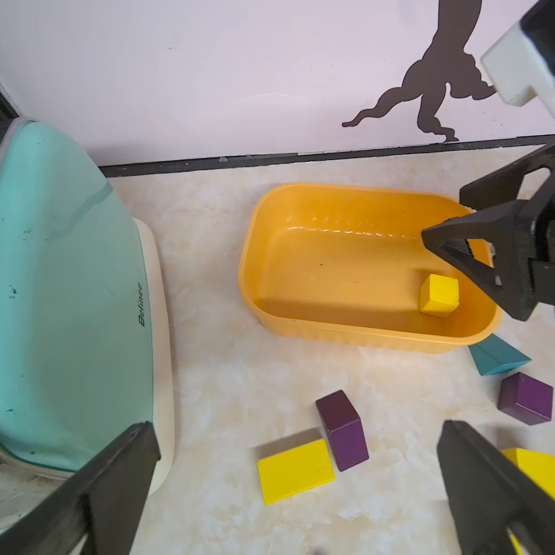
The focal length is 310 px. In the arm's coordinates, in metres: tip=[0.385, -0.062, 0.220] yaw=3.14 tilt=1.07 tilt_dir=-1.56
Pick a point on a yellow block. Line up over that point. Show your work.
Yellow block: pixel (298, 469)
Where the gripper would land: (302, 473)
Error right in the picture ≈ -0.003 m
Error up in the picture ≈ 0.003 m
Picture right, in the arm's axes = (cos(yaw), sin(yaw)) = (cos(3.14), sin(3.14)) = (-1.000, 0.002)
Picture up, in the arm's axes = (-sin(yaw), cos(yaw)) = (-0.002, -1.000)
Move = error right × picture right + error up × picture up = -0.003 × (-1.000, 0.002) + 0.003 × (-0.002, -1.000) = (0.003, -0.003) m
Goal = tip + move = (0.385, -0.062) + (0.003, -0.003) = (0.388, -0.065) m
Distance to move = √(0.003² + (-0.003)²) = 0.004 m
Lined up already (within 0.02 m)? 0.004 < 0.02, so yes
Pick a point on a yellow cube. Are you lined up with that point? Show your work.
Yellow cube: pixel (440, 295)
Where the gripper would land: (302, 473)
Error right in the picture ≈ 0.144 m
Error up in the picture ≈ 0.141 m
Picture right, in the arm's axes = (cos(yaw), sin(yaw)) = (cos(3.14), sin(3.14)) = (-1.000, 0.002)
Picture up, in the arm's axes = (-sin(yaw), cos(yaw)) = (-0.002, -1.000)
Move = error right × picture right + error up × picture up = 0.144 × (-1.000, 0.002) + 0.141 × (-0.002, -1.000) = (-0.144, -0.141) m
Goal = tip + move = (0.385, -0.062) + (-0.144, -0.141) = (0.241, -0.203) m
Distance to move = √((-0.144)² + (-0.141)²) = 0.202 m
Lined up (within 0.02 m)? 0.202 ≥ 0.02, so no
